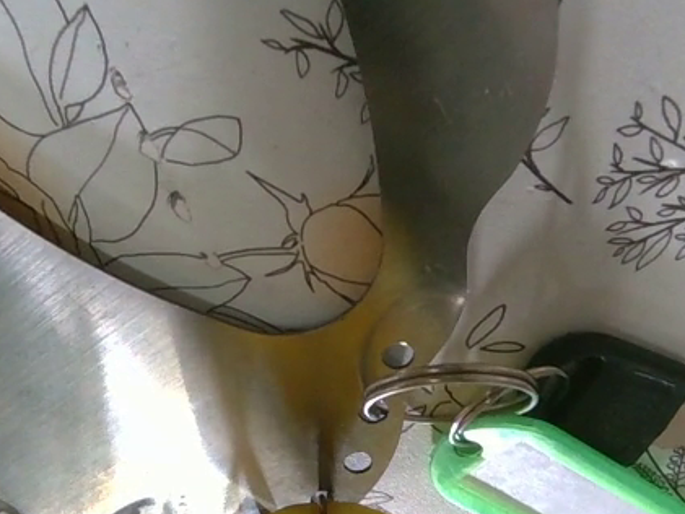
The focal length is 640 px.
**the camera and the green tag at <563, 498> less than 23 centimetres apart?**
Yes

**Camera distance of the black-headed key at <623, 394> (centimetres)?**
Approx. 8.7 centimetres

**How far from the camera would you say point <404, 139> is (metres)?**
Approx. 0.076 metres

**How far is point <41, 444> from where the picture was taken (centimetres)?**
Approx. 9.1 centimetres

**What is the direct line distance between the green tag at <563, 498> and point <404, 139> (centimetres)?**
Approx. 5.9 centimetres

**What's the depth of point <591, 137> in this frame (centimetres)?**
Approx. 7.6 centimetres

